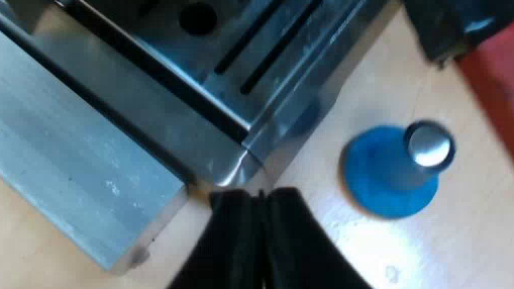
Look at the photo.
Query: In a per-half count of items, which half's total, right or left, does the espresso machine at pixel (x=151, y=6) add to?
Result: left
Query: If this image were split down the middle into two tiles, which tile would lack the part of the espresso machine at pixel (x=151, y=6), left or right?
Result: right
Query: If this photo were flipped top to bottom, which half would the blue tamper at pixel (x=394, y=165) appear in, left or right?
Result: right
